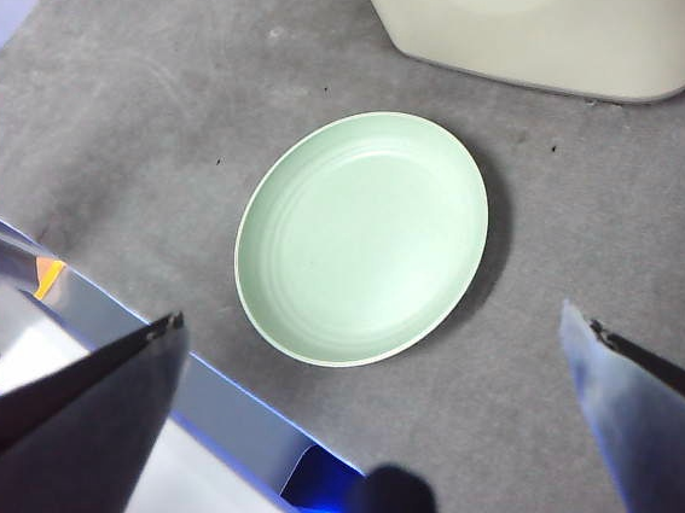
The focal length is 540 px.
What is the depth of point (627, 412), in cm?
10.6
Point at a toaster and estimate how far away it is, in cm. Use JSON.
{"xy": [614, 17], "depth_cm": 30.3}
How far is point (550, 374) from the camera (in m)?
0.330
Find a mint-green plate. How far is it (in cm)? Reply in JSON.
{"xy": [361, 238], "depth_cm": 40.7}
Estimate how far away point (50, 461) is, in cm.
8.2
